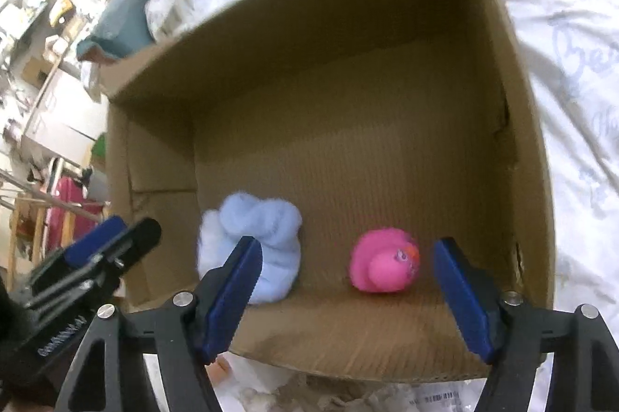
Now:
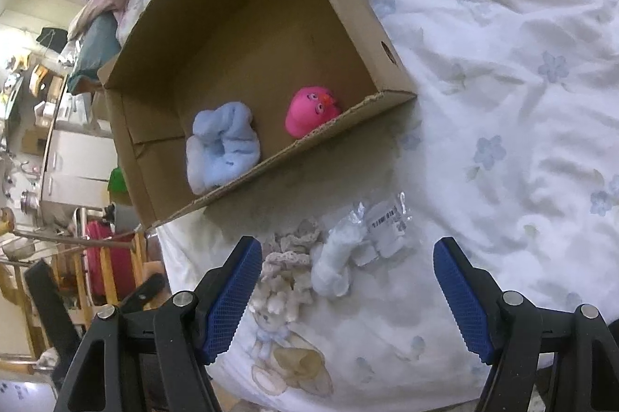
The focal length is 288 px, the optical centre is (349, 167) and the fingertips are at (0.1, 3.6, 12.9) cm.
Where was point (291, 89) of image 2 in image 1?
[365, 212]
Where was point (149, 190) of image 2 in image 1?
[144, 263]
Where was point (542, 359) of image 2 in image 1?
out of view
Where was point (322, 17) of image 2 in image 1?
[436, 132]
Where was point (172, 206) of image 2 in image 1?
[170, 280]
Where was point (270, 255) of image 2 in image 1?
out of view
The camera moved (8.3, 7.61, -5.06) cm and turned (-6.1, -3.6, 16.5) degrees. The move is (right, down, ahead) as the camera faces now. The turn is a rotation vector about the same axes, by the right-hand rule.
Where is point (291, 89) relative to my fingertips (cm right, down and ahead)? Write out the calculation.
In image 1: (365, 212)
Lens distortion: small
Without the rotation = (365, 212) rotated by (6.1, 3.6, -16.5) degrees = (391, 173)
Shift in x = 391 − 291 = 100 px
Pixels from centre = 391 − 349 = 42 px
Depth = (focal length × move right − pixels from centre × move ahead) ÷ shift = (288 × 8.3 − 42 × (-5.06)) ÷ 100 = (2390.4 − (-212.52)) ÷ 100 = 2602.92 ÷ 100 = 26.0 cm
Right of the camera ≈ -5.5 cm
Down from the camera ≈ -7.4 cm
Offset = (right, down, depth) − fingertips = (-5.5, -7.4, 26.0) − (0.1, 3.6, 12.9) = (-5.6, -11.0, 13.1) cm
Between the fingers? no
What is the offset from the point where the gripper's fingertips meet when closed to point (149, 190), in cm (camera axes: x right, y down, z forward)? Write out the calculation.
In image 1: (144, 263)
Lens distortion: too large to triangulate
Depth by eye ≈ 26.3 cm
Right of the camera ≈ -22.4 cm
Down from the camera ≈ 2.6 cm
Offset = (right, down, depth) − fingertips = (-22.4, 2.6, 26.3) − (0.1, 3.6, 12.9) = (-22.5, -1.0, 13.4) cm
Between the fingers? no
